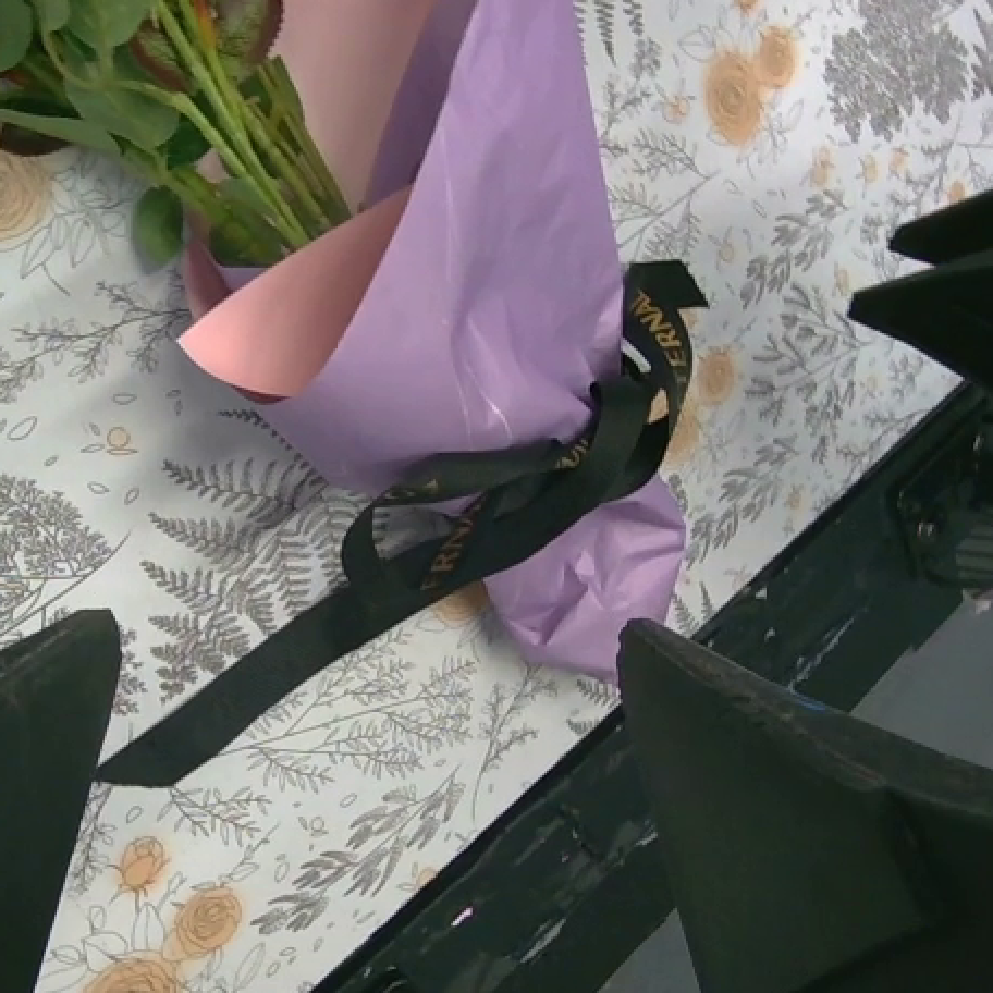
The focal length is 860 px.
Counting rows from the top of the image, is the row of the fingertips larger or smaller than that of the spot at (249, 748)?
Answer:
smaller
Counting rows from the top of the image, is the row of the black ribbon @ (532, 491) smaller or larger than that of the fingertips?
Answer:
smaller
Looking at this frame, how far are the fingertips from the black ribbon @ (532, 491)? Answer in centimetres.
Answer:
16.6 cm
